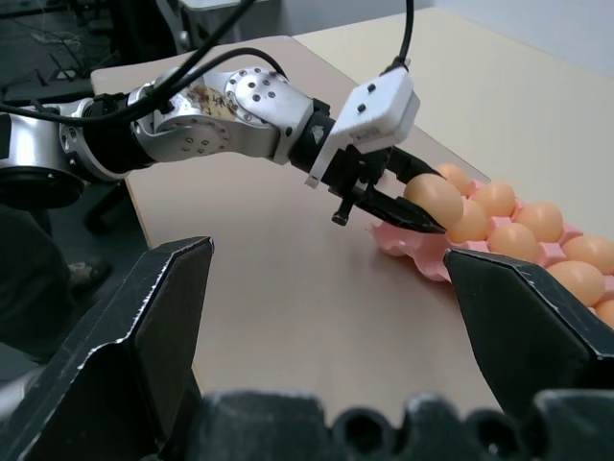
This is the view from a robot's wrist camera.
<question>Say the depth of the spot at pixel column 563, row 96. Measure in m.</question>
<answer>0.587 m</answer>
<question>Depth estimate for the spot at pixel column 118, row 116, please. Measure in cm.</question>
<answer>27.1 cm</answer>
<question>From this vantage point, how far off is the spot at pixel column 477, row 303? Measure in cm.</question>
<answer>8.8 cm</answer>
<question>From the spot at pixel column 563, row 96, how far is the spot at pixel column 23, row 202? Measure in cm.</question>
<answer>71.6 cm</answer>
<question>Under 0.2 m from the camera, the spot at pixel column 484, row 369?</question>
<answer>Yes</answer>
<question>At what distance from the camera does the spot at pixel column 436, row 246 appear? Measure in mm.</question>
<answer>338 mm</answer>
